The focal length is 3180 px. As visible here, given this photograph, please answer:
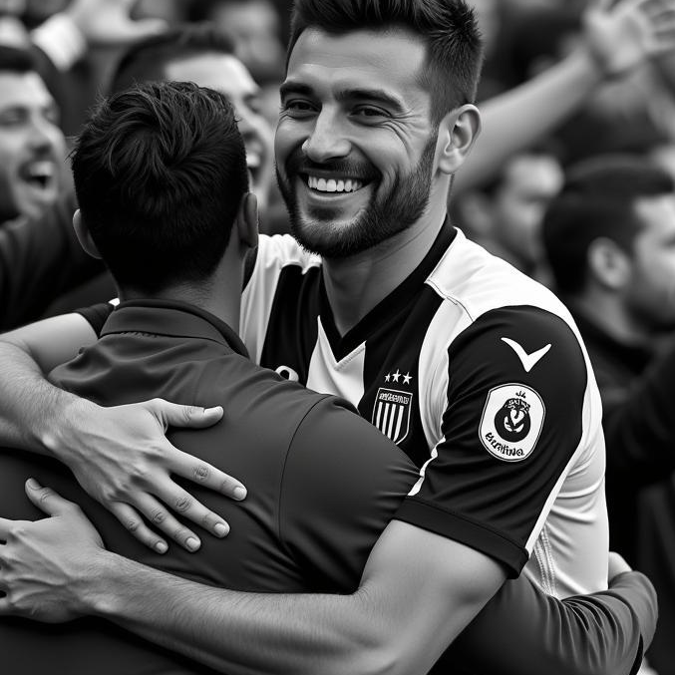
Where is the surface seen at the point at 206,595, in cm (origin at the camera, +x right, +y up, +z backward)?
(-19, -37, -455)

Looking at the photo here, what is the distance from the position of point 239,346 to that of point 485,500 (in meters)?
0.54

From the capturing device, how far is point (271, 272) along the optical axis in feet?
19.9

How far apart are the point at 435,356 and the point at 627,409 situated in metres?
3.18

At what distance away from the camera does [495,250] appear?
36.4 feet

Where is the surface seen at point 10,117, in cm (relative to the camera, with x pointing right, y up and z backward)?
(-97, 65, -943)

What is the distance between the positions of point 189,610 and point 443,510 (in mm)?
398

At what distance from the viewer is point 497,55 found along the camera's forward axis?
19.3 meters

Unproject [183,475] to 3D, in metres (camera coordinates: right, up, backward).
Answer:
(-0.22, -0.20, -4.58)

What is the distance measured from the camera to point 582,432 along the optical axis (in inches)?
194

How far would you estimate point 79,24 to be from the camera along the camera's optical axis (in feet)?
35.3

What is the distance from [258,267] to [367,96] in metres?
0.88

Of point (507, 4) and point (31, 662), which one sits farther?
point (507, 4)

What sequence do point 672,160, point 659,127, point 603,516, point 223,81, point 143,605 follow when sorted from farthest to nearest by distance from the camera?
point 659,127
point 672,160
point 223,81
point 603,516
point 143,605

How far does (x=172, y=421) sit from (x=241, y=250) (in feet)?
1.82

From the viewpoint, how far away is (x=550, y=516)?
5212 mm

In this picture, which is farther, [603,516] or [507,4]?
[507,4]

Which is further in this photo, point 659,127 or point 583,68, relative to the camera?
point 659,127

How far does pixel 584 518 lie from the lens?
17.3ft

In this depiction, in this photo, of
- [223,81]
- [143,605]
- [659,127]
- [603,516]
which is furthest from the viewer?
[659,127]

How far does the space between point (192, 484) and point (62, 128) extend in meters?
6.73

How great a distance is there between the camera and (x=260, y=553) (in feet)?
15.1

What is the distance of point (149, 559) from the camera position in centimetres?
467
